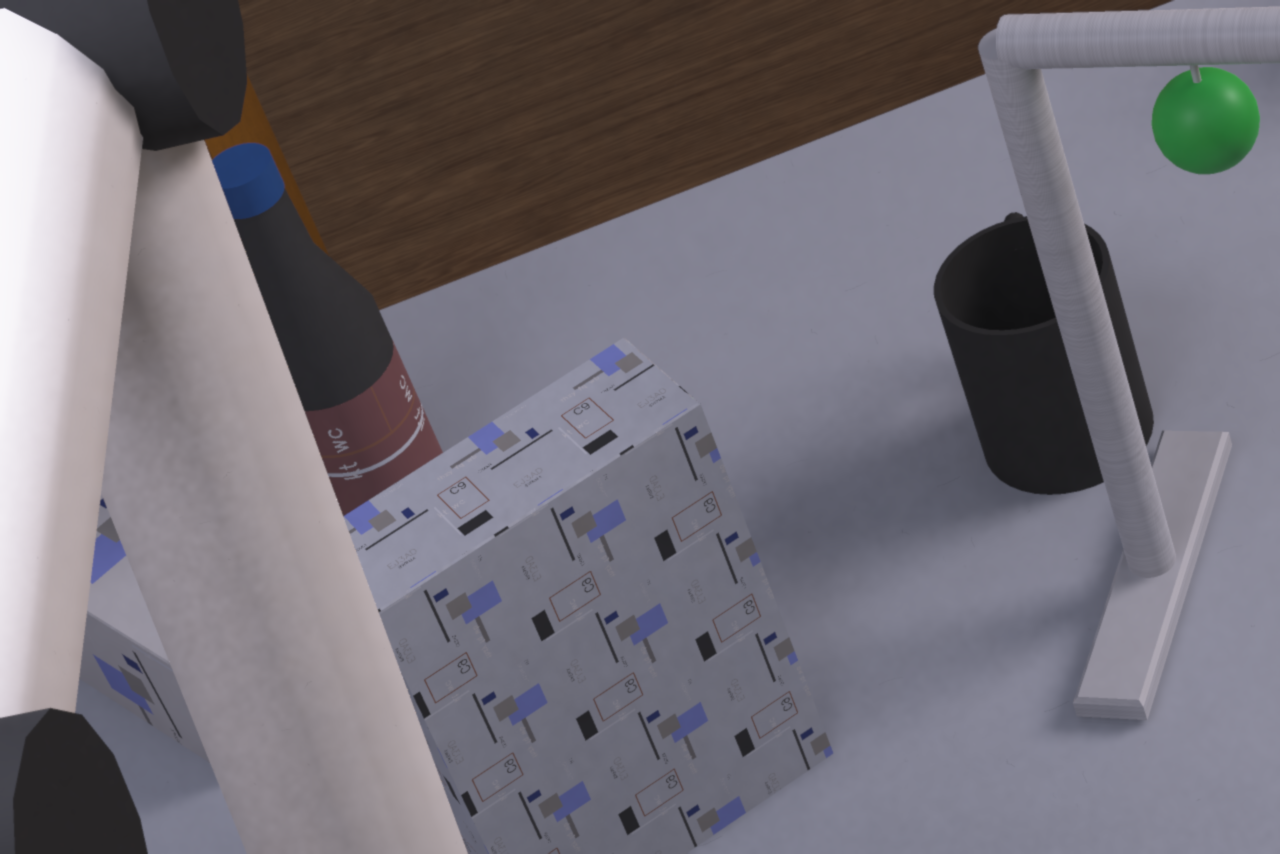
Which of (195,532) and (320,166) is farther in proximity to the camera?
(320,166)

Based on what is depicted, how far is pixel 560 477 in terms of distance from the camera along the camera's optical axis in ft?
4.613

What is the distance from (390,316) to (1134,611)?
1.562 feet

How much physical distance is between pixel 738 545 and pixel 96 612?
330 millimetres

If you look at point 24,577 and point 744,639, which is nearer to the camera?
point 24,577

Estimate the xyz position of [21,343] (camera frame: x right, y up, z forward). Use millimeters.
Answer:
(-165, 22, 990)

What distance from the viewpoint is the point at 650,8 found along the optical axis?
3547 mm

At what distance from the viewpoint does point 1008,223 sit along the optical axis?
5.290 ft

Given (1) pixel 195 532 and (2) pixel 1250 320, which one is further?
(2) pixel 1250 320

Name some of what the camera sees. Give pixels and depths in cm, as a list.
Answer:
- mug [1027, 362]: 156.8 cm

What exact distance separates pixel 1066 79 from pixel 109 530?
0.527m

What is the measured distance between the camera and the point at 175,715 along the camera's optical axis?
164.0cm

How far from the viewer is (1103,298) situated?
1.458m

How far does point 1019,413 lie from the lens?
1.590 m

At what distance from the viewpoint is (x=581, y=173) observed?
3.384 m

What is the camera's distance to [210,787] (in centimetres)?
163.9

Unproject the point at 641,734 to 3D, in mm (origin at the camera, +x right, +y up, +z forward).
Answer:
(1, -123, 1481)

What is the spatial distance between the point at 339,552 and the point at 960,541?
19.57 inches
